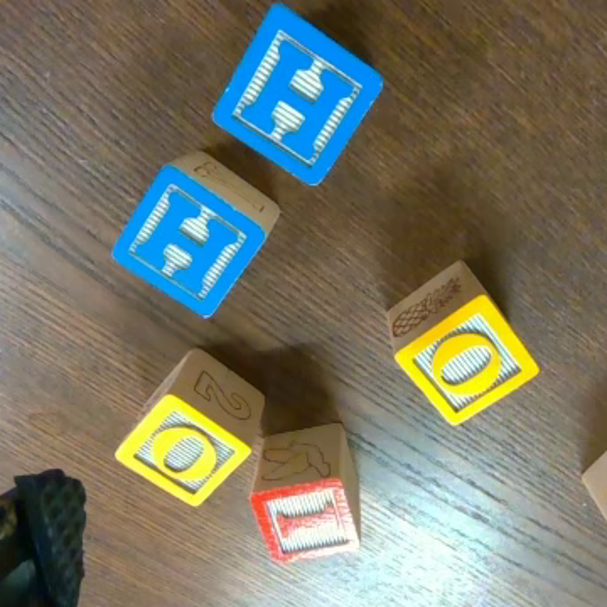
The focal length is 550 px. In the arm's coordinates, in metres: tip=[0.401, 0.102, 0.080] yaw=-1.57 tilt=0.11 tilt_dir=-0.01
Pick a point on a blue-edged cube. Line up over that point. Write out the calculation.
Blue-edged cube: at (204, 218)
Going straight down, the gripper lands at: (350, 315)
Offset right in the image ≈ -0.037 m
Offset up in the image ≈ 0.038 m
Image right, in the arm's axes = (cos(yaw), sin(yaw)) = (cos(-1.57), sin(-1.57)) = (0.001, -1.000)
Image up, in the arm's axes = (-sin(yaw), cos(yaw)) = (1.000, 0.001)
Move = offset right * image right + offset up * image up = -0.037 * (0.001, -1.000) + 0.038 * (1.000, 0.001) = (0.038, 0.037) m
Target = tip + move = (0.401, 0.102) + (0.038, 0.037) = (0.439, 0.139) m
Distance to move = sqrt(0.038^2 + 0.037^2) = 0.053 m
Lined up before moving (within 0.02 m)? 0.053 >= 0.02, so no
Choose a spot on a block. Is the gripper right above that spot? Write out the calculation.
Block: at (302, 91)
Going straight down, the gripper lands at: (350, 315)
Offset right in the image ≈ -0.012 m
Offset up in the image ≈ 0.067 m
Image right, in the arm's axes = (cos(yaw), sin(yaw)) = (cos(-1.57), sin(-1.57)) = (0.001, -1.000)
Image up, in the arm's axes = (-sin(yaw), cos(yaw)) = (1.000, 0.001)
Move = offset right * image right + offset up * image up = -0.012 * (0.001, -1.000) + 0.067 * (1.000, 0.001) = (0.067, 0.012) m
Target = tip + move = (0.401, 0.102) + (0.067, 0.012) = (0.468, 0.114) m
Distance to move = sqrt(0.067^2 + 0.012^2) = 0.068 m
Lined up (within 0.02 m)? 0.068 >= 0.02, so no
